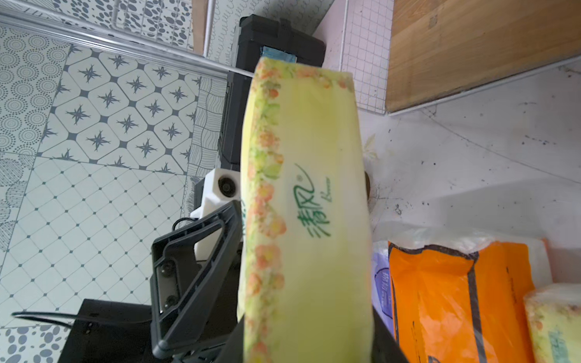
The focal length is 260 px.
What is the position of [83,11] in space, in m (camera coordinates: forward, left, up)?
(0.686, 0.529, 0.407)

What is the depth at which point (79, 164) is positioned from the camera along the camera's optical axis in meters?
0.70

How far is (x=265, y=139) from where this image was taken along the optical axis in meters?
0.08

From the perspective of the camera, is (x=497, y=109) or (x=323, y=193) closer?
(x=323, y=193)

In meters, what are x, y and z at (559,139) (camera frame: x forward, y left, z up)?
(0.175, -0.194, 0.028)

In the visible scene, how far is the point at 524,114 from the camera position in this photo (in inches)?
7.70

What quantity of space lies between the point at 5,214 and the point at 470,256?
35.29 inches

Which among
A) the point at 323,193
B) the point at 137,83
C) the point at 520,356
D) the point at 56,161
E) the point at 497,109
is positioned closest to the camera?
the point at 323,193

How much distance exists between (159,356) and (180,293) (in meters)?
0.03

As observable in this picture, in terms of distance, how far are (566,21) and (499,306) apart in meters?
0.18

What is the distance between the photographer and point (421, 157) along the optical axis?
28.9cm

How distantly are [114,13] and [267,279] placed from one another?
2.767 feet

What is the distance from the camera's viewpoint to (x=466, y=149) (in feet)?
0.79

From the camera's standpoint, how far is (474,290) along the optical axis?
6.19 inches

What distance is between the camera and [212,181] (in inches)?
10.07

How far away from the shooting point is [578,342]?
0.415 ft

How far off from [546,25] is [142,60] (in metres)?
0.93

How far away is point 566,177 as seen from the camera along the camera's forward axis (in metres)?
0.17

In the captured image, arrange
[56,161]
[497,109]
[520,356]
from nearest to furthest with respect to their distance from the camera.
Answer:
1. [520,356]
2. [497,109]
3. [56,161]

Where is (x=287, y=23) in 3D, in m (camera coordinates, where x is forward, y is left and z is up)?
(0.517, 0.004, 0.299)

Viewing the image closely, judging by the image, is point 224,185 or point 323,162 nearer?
point 323,162

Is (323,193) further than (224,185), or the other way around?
(224,185)

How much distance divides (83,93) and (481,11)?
90.4 cm
